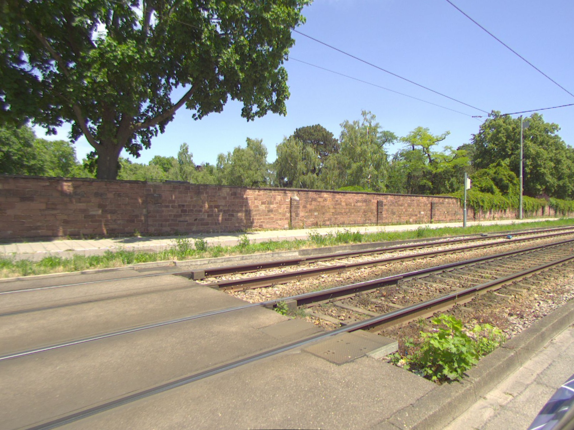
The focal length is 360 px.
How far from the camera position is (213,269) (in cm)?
789

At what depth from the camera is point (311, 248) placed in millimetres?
11101

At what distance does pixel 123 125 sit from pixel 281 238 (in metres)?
7.35

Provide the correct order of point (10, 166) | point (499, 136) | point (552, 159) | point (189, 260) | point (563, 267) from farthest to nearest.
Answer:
point (499, 136), point (552, 159), point (10, 166), point (563, 267), point (189, 260)

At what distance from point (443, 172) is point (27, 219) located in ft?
188

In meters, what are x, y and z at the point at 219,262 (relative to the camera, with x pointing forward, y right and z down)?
(8.96, -1.69, 1.14)

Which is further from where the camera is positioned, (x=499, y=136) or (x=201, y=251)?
(x=499, y=136)

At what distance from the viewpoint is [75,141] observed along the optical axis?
14.2 m

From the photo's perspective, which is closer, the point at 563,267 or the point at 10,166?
the point at 563,267

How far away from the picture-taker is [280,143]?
55.7m

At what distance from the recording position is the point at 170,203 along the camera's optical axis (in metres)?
14.2

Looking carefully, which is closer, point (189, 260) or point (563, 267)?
point (189, 260)

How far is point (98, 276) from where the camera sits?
6.90 meters

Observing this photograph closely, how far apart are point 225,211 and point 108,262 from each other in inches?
334

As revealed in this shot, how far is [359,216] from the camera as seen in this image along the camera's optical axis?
21.8m

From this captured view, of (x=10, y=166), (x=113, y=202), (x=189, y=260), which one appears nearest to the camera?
(x=189, y=260)

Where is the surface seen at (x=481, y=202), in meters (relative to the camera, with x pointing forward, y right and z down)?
(32.43, 17.74, -1.08)

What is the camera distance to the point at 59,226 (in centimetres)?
1180

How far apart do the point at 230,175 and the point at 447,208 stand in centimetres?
5023

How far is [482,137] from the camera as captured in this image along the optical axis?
63868 millimetres

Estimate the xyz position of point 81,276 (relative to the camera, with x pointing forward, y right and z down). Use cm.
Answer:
(676, -390, 113)

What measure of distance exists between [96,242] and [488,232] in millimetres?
18985

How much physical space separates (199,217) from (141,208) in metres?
2.42
